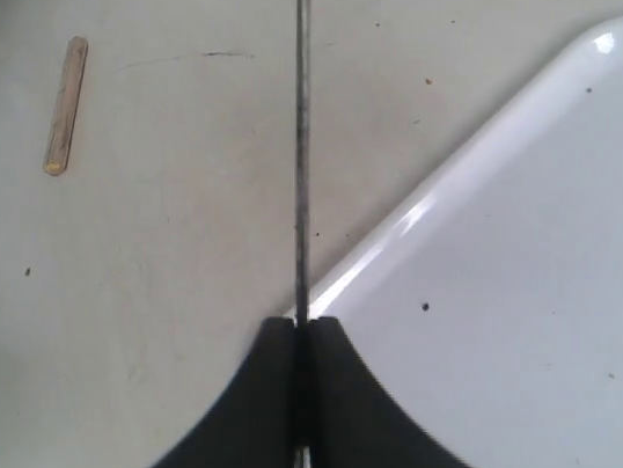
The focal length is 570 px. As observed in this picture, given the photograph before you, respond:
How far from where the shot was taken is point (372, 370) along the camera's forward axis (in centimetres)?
24.5

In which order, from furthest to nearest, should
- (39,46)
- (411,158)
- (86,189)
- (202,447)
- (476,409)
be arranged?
(39,46), (86,189), (411,158), (476,409), (202,447)

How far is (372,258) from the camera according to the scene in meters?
0.259

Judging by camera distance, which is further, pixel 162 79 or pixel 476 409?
pixel 162 79

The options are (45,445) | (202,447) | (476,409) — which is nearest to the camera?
(202,447)

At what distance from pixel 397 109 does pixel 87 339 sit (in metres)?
0.237

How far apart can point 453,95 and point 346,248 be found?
0.093 m

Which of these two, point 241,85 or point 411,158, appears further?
point 241,85

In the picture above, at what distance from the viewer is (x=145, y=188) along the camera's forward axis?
0.397m

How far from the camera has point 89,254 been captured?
1.314 ft

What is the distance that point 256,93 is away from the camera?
1.220ft

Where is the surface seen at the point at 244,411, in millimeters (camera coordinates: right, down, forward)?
(-9, 25, 82)

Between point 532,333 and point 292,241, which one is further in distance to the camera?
point 292,241

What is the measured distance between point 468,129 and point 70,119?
36.7cm

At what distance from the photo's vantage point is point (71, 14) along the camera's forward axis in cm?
61.5

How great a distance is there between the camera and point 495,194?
0.247m

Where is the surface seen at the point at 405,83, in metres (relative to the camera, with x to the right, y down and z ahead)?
(0.051, -0.080, 0.303)

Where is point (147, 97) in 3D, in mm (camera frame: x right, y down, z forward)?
(-130, -108, 446)

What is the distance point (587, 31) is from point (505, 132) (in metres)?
0.055

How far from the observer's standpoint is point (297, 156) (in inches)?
12.85

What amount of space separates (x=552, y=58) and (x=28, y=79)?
21.52 inches

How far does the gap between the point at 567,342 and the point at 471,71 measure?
0.462 feet

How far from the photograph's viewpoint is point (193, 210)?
0.357 m
